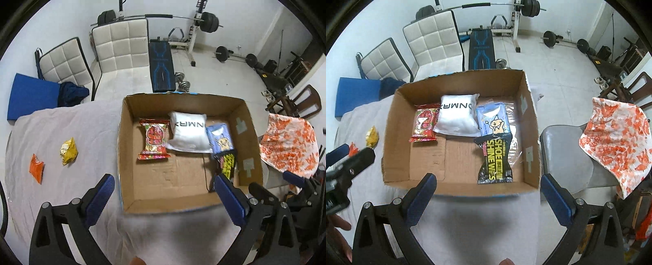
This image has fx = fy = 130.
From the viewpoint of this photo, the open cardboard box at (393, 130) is 0.257 meters away.
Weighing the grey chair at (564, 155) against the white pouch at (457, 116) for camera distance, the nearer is the white pouch.
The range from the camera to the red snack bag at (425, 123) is 0.308 meters.
